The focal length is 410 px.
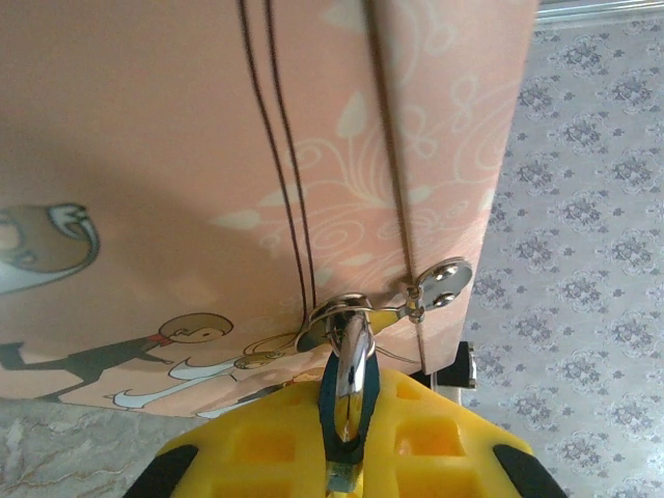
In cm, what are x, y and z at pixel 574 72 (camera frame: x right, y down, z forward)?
(35.7, -26.7, 60.6)

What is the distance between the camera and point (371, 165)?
5.4 cm

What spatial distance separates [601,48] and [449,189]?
71.8cm

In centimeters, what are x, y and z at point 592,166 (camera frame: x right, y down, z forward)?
(37.8, -12.3, 59.5)

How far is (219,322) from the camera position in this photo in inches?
3.08

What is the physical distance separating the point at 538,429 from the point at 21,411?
25.35 inches

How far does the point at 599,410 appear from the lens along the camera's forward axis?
0.58 metres

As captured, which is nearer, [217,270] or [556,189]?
[217,270]

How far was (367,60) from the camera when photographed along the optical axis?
41 millimetres

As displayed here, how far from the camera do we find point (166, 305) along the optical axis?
6.8cm

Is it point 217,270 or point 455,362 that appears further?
point 455,362

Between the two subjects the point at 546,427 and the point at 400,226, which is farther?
the point at 546,427

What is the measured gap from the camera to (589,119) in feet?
1.97

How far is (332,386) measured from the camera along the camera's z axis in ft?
0.24

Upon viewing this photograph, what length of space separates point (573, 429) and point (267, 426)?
66.7cm

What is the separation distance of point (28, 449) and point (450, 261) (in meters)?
0.17

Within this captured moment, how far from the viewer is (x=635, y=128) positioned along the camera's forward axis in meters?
0.58

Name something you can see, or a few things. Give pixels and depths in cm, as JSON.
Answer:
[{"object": "metal hasp", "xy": [441, 282], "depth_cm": 8.5}, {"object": "pink tin", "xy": [187, 157], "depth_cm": 4.5}, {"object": "padlock", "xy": [351, 365], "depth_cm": 7.0}]
